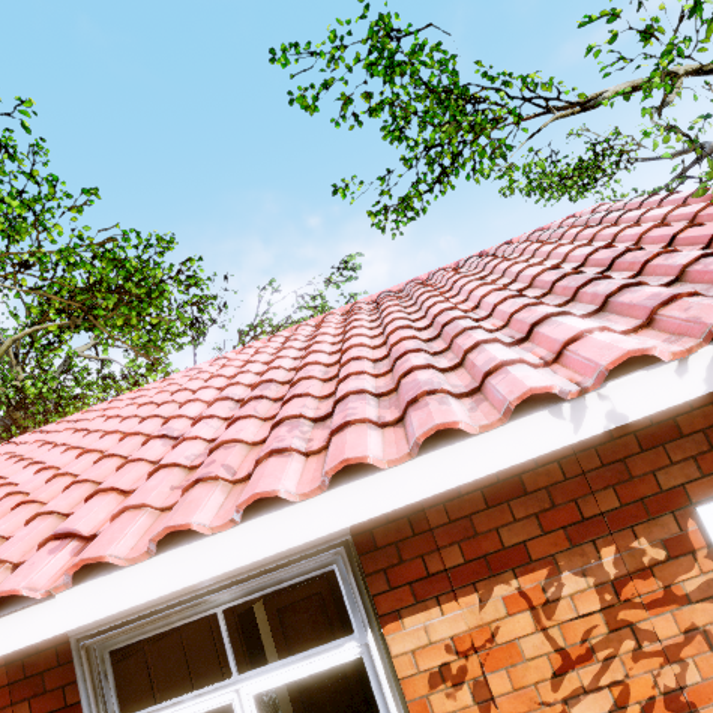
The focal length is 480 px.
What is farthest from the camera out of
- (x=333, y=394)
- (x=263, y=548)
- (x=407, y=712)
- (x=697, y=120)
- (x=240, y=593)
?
(x=697, y=120)

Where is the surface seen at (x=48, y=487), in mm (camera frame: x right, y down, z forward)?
(-2746, 1192, 4448)

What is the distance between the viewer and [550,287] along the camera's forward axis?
4.21m

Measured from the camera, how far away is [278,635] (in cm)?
645

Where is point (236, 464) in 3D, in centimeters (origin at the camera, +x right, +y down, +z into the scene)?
(-79, 73, 322)

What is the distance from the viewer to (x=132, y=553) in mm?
2626

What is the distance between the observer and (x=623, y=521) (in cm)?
271

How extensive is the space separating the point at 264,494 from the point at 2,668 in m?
2.48

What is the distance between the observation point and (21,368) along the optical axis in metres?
16.0

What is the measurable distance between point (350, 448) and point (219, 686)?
1861 millimetres

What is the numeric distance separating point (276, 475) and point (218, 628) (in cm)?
312

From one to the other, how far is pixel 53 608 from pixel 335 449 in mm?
1745

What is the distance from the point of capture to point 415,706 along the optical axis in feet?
8.83

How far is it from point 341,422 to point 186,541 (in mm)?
1069

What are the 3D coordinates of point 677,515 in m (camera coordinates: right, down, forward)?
(1.90, 0.94, 2.66)

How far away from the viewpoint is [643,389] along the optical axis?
230 cm

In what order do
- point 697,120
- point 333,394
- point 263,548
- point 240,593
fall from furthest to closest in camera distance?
point 697,120 → point 333,394 → point 240,593 → point 263,548

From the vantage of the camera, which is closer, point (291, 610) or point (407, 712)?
point (407, 712)

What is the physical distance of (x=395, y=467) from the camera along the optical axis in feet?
8.05

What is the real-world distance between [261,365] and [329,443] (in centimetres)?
361

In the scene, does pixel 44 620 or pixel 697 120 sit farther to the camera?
pixel 697 120

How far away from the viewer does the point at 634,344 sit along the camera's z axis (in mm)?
2345

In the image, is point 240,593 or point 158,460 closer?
point 240,593
